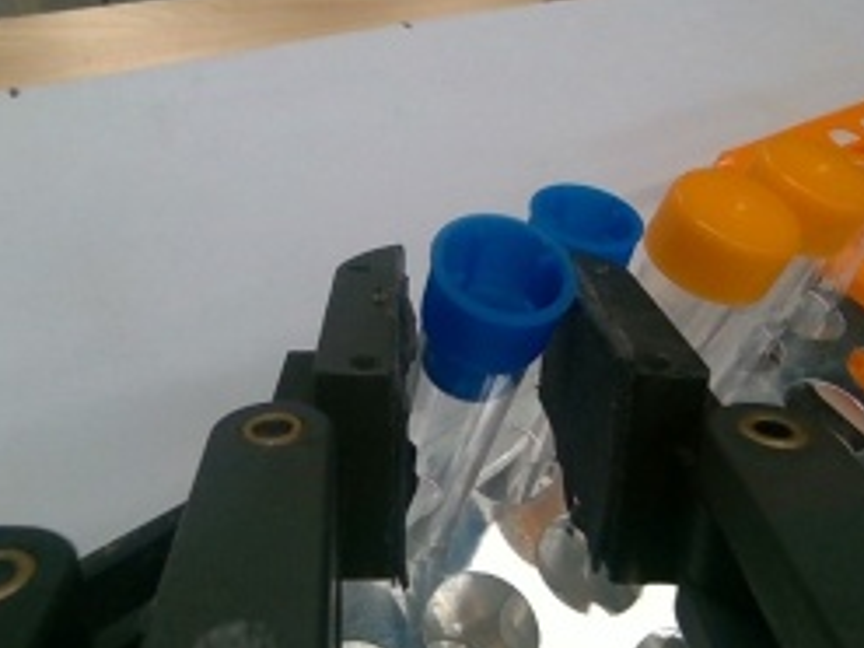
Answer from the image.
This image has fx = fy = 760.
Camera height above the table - 19.4 cm
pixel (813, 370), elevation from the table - 7.3 cm
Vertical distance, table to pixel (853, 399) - 7.3 cm
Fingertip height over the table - 11.4 cm
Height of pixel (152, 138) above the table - 0.0 cm
